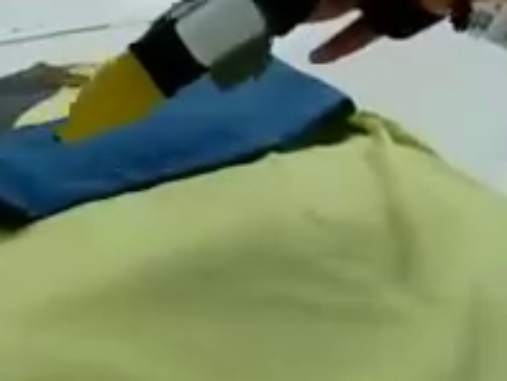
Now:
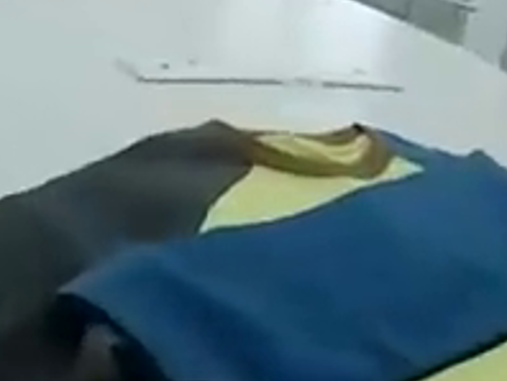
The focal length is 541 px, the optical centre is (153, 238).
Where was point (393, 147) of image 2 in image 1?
hidden
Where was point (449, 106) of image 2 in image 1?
hidden
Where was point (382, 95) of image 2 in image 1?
hidden
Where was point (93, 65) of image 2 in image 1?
out of view
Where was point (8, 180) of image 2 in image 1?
out of view
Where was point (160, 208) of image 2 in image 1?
out of view
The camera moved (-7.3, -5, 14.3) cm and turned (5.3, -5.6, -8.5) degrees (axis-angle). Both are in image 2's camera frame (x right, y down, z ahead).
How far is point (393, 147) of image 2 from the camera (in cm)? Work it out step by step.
Match in image 1: hidden, so can't triangulate
Depth by eye ≈ 34.7 cm
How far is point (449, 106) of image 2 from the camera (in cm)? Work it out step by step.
Match in image 1: hidden, so can't triangulate
Depth by eye ≈ 48.8 cm
